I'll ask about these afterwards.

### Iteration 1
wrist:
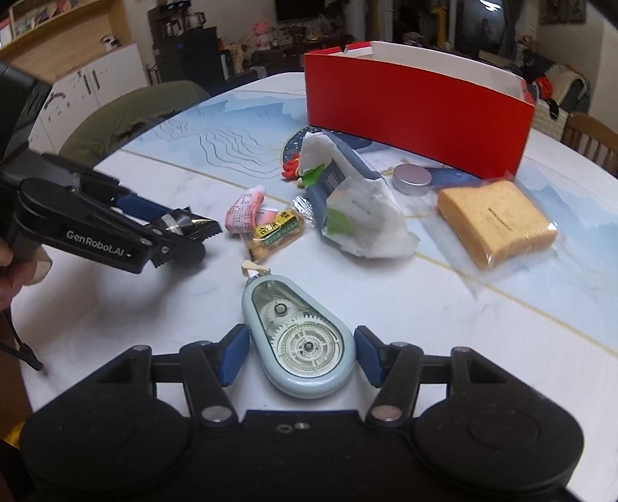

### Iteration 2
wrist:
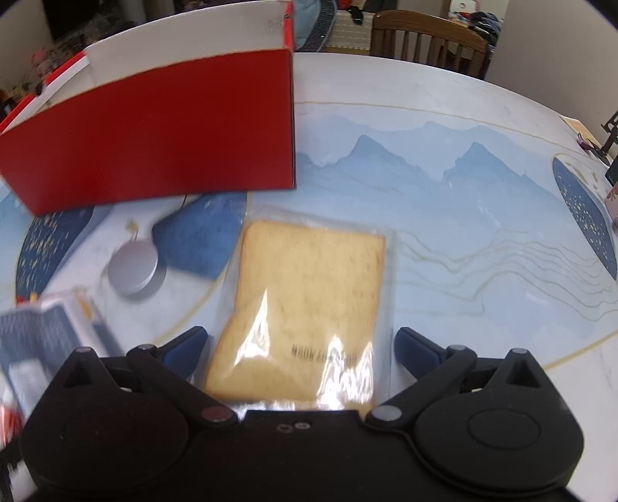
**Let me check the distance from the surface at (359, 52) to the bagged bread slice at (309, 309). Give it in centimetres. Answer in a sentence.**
distance from the surface at (359, 52) to the bagged bread slice at (309, 309) is roughly 184.0 cm

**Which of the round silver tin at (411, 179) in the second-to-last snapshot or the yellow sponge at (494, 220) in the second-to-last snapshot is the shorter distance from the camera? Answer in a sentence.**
Of the yellow sponge at (494, 220) in the second-to-last snapshot and the round silver tin at (411, 179) in the second-to-last snapshot, the one nearer the lens is the yellow sponge.

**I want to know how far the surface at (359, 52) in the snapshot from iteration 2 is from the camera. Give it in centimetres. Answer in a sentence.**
The depth of the surface at (359, 52) in the snapshot from iteration 2 is 138.2 cm.

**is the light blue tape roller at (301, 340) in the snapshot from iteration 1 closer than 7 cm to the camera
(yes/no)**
no

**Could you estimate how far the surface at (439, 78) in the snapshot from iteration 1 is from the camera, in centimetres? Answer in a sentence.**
The distance between the lens and the surface at (439, 78) in the snapshot from iteration 1 is 22.0 cm.

